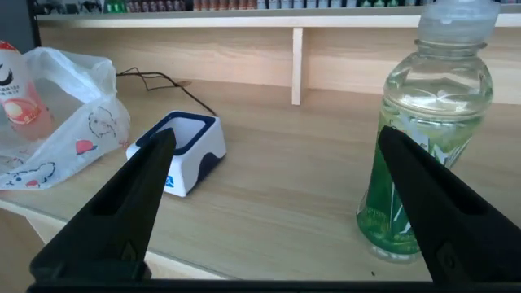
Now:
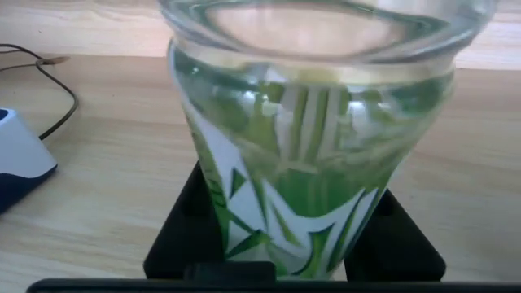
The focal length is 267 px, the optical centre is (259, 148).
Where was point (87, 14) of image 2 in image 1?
[211, 52]
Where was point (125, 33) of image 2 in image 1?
[236, 66]
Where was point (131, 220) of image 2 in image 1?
[281, 185]
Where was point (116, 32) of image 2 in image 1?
[229, 66]
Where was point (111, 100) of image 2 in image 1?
[237, 114]
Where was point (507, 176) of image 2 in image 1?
out of view
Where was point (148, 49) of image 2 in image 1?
[251, 78]
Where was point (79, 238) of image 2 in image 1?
[254, 191]
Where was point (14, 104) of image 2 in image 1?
hidden
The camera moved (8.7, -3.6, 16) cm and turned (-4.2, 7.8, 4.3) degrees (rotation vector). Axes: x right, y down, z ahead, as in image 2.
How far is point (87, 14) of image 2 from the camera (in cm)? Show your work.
In image 1: (211, 52)
Lens distortion: small
With the camera's turn undone = (211, 52) rotated by (4.2, -7.8, -4.3) degrees = (162, 31)
Parallax in x = 162 − 87 = 75 px
Pixels from centre = 162 − 259 = -97 px
Depth = (focal length × move right − pixels from centre × move ahead) ÷ parallax = (267 × 8.7 − (-97) × 16) ÷ 75 = (2322.9 − (-1552)) ÷ 75 = 3874.9 ÷ 75 = 51.7 cm
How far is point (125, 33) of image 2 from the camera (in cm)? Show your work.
In image 1: (236, 66)
Lens distortion: small
With the camera's turn undone = (236, 66) rotated by (4.2, -7.8, -4.3) degrees = (190, 45)
Parallax in x = 190 − 125 = 65 px
Pixels from centre = 190 − 259 = -69 px
Depth = (focal length × move right − pixels from centre × move ahead) ÷ parallax = (267 × 8.7 − (-69) × 16) ÷ 65 = (2322.9 − (-1104)) ÷ 65 = 3426.9 ÷ 65 = 52.7 cm
